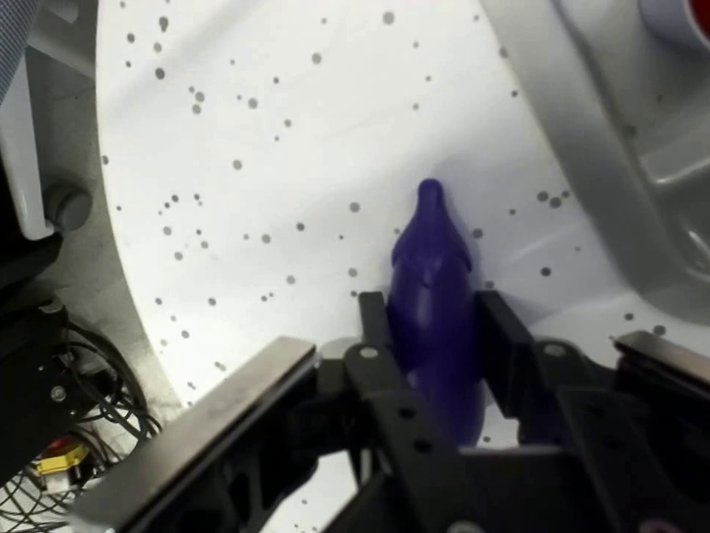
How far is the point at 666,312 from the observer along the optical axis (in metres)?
0.154

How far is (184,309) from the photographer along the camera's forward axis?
0.682 feet

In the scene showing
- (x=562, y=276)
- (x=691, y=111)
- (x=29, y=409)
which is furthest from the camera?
(x=29, y=409)

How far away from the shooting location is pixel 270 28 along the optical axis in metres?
0.159

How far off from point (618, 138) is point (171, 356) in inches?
6.91

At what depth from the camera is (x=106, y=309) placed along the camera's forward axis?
2.988ft

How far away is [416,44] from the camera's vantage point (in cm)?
15.2

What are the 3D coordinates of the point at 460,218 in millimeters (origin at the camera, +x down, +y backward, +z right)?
(-15, -167, 32)

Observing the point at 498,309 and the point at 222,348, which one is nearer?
the point at 498,309

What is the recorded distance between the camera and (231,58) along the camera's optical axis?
165 millimetres

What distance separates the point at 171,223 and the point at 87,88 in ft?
2.331

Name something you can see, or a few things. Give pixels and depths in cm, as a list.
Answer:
- eggplant (434, 332): 14.9 cm
- sink (587, 147): 14.4 cm
- counter (287, 170): 17.5 cm

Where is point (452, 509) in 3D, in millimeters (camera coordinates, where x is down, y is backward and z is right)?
(34, -76, 14)

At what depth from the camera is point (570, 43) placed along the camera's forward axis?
5.40 inches

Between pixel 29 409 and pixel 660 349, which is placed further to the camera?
pixel 29 409

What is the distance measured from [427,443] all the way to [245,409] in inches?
1.35

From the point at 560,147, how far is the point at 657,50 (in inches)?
1.30

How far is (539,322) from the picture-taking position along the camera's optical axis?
6.85 inches
